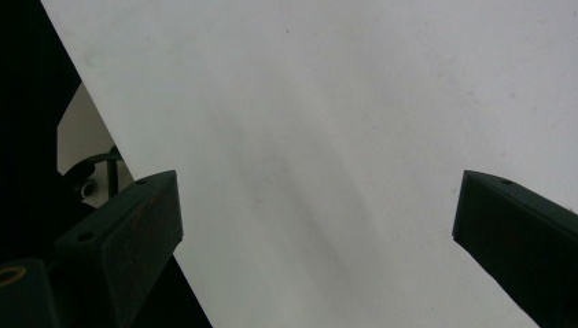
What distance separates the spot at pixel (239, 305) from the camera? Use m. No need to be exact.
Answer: 0.18 metres
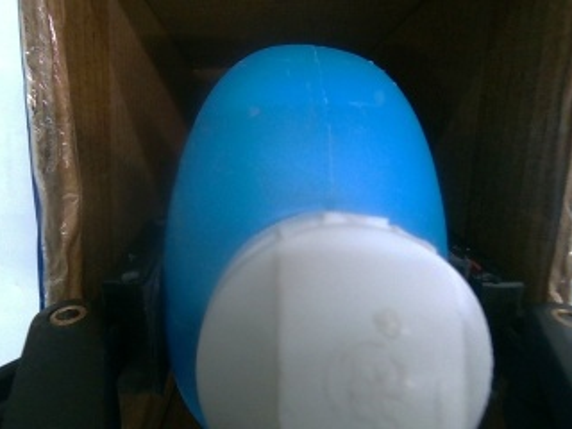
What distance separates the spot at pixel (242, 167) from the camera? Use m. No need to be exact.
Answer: 0.07 metres
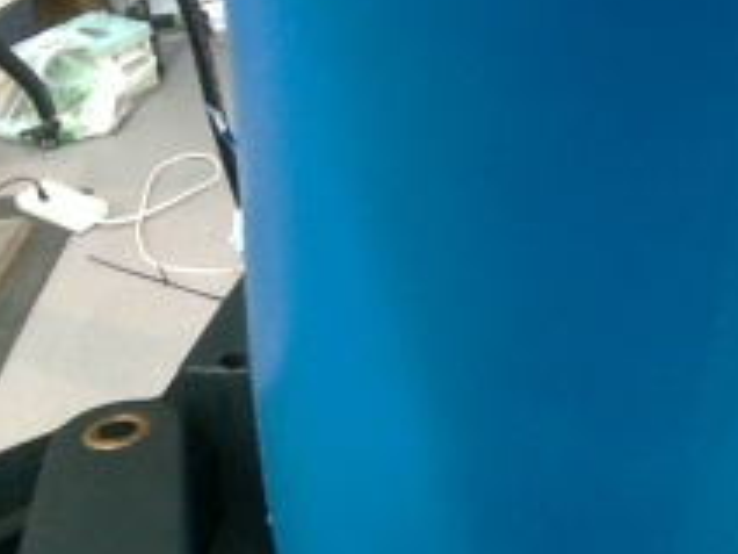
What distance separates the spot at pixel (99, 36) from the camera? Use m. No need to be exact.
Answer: 2.28 metres
